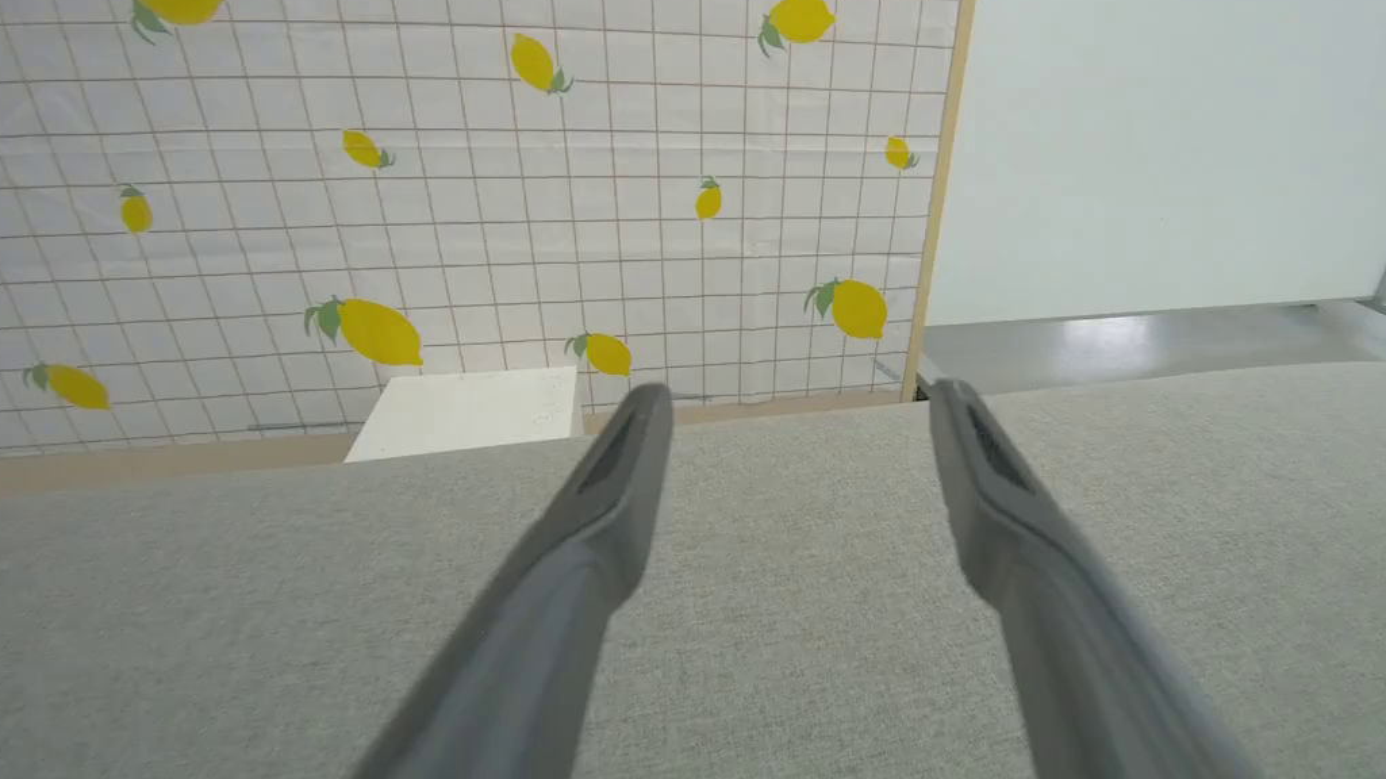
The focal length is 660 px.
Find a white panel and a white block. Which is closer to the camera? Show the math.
White panel: pixel (1200, 96), depth ≈ 106.0 cm
White block: pixel (468, 414), depth ≈ 73.3 cm
Compare the depths: 73.3 < 106.0
Closer to the camera: white block
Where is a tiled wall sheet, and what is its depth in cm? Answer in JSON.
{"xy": [390, 164], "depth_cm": 67.6}
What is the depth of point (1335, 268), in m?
1.310
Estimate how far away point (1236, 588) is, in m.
0.261
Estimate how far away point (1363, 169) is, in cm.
121.0
